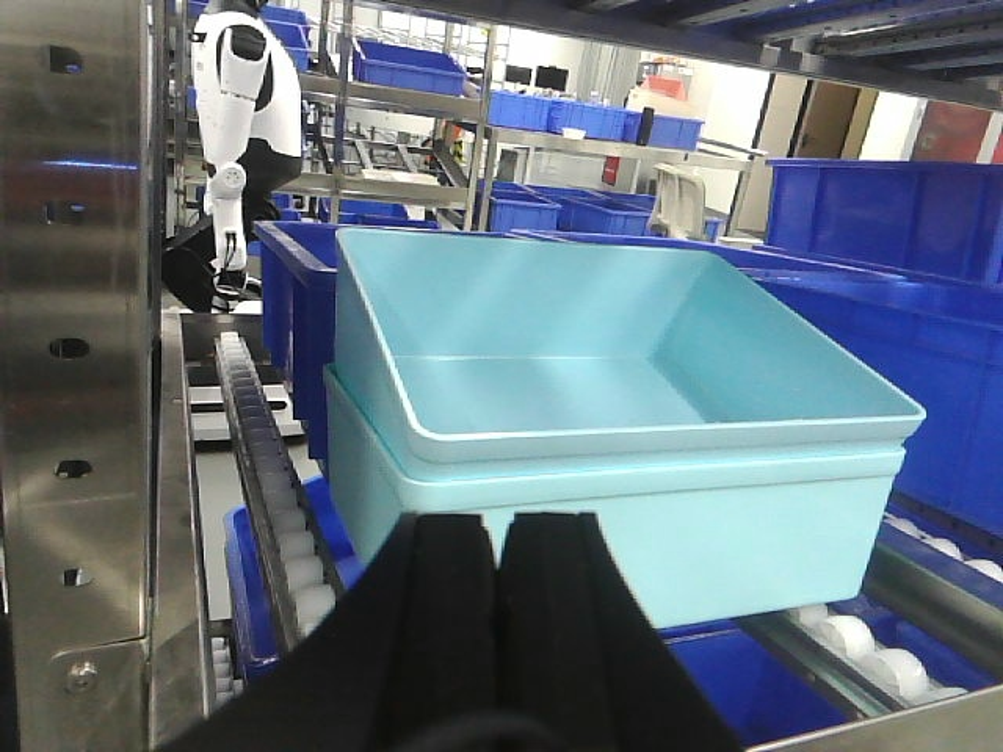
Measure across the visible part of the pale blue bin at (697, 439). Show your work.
Physical size ≈ 34.1 cm
Opposite edges: (330, 415), (902, 453)
Size in the image = √((902 - 330)² + (453 - 415)²) = 573 px
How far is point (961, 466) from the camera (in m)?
0.65
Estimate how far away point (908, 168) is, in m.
1.02
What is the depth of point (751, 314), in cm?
60.1
